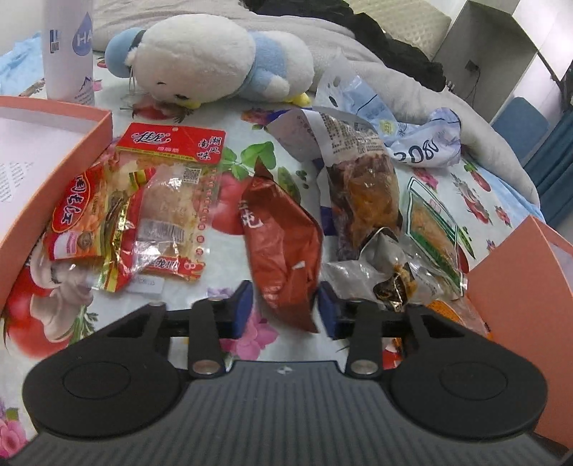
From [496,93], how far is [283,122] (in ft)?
6.482

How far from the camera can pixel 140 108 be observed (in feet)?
0.834

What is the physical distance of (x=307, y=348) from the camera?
6.24 inches

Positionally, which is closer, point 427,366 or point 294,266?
point 427,366

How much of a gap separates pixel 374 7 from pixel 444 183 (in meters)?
1.535

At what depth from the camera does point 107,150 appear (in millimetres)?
202

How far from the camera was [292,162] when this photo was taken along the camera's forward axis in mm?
273

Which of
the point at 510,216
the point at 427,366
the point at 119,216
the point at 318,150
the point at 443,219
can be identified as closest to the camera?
the point at 427,366

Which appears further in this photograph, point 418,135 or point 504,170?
point 504,170

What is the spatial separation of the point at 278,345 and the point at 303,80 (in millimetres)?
297

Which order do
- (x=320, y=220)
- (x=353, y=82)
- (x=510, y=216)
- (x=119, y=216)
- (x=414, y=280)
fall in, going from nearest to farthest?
(x=119, y=216), (x=414, y=280), (x=320, y=220), (x=353, y=82), (x=510, y=216)

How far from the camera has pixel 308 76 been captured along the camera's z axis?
309mm

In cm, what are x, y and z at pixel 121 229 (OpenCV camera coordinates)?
(-10.1, 0.3, 14.4)

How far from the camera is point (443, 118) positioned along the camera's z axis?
341 millimetres

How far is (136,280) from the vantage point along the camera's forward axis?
146 mm

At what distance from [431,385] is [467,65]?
2262 millimetres

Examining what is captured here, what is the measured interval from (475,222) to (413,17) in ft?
5.483

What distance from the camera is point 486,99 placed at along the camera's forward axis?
135.1 cm

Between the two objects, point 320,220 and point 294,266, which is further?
point 320,220

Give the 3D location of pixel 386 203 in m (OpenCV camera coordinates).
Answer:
(0.081, -0.018, 0.203)

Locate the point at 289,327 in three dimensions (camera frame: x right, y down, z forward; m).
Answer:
(0.003, 0.066, 0.165)

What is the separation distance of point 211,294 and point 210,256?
0.092ft

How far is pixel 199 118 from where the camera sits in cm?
27.1
